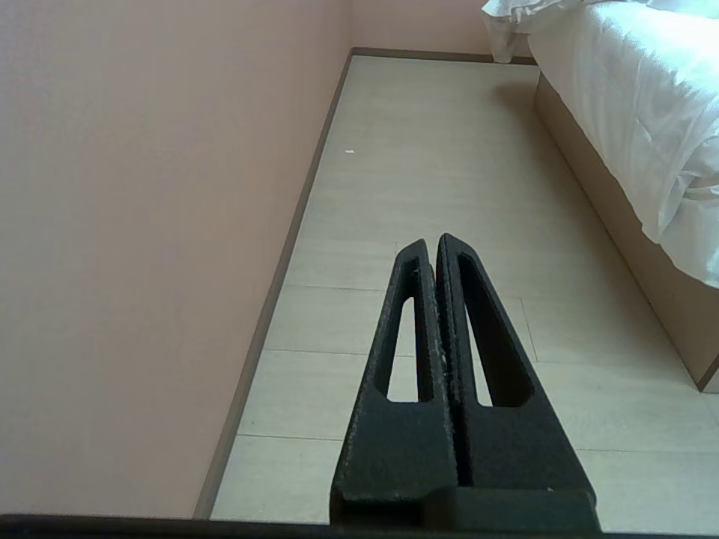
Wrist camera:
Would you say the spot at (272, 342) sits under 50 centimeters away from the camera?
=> No.
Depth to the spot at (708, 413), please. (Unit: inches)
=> 33.9 inches.
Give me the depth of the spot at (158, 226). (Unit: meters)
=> 0.546 meters.
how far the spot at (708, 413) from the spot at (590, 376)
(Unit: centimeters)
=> 21.4 centimeters.
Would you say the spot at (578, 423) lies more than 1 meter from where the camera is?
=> No.
